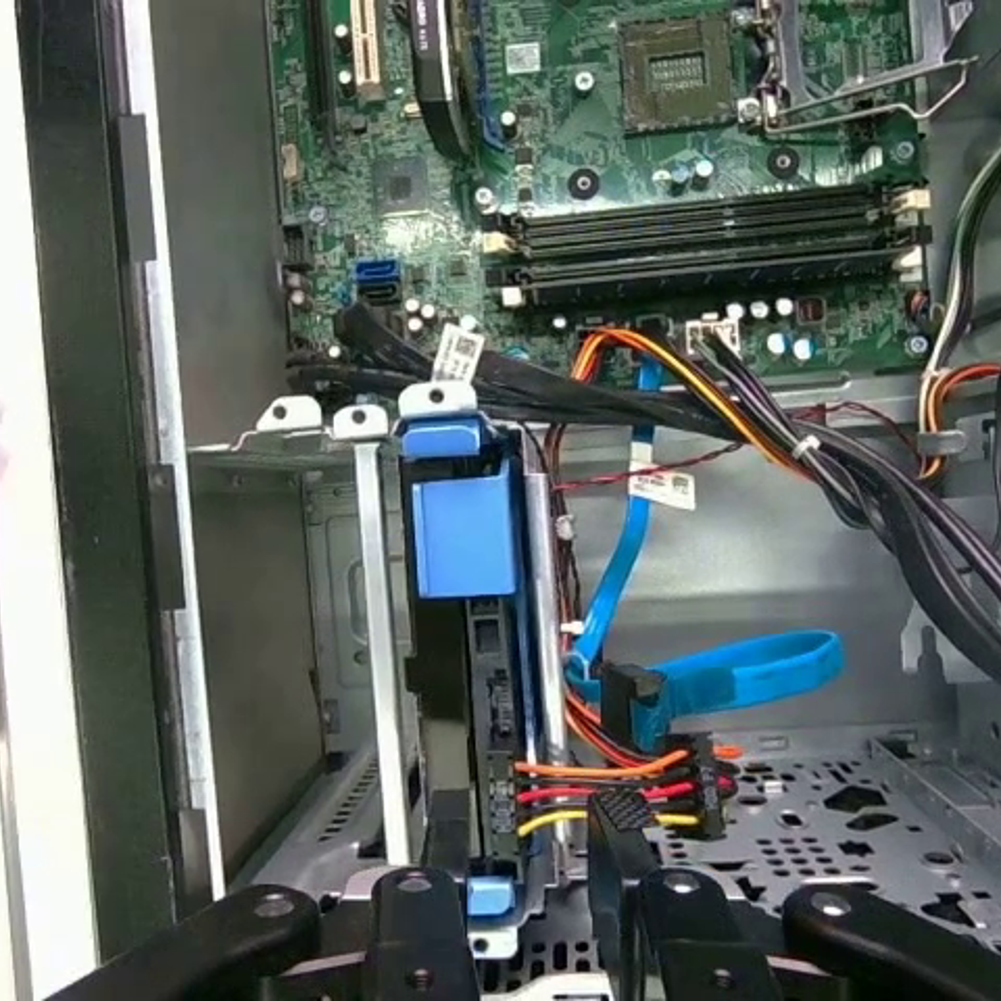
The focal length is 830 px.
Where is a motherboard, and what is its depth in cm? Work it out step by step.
Position in the image: (528, 172)
Edges: (282, 187), (920, 187)
Apparent size = 920 - 282 = 638 px
Actual size ≈ 24.0 cm
Depth = focal length * actual size / apparent size = 830 * 24.0 / 638 = 31.2 cm
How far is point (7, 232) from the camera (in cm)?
36.4
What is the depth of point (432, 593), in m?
0.186
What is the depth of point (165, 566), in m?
0.180
